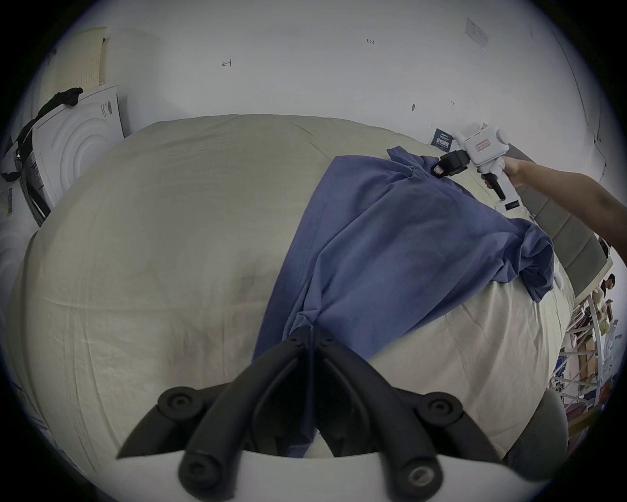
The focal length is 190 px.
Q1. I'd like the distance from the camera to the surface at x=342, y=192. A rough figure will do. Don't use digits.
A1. two hundred thirty-three millimetres

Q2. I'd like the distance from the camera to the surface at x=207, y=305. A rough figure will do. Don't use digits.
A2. one hundred twenty-eight millimetres

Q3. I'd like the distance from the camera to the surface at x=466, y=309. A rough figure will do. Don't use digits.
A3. one hundred sixty millimetres

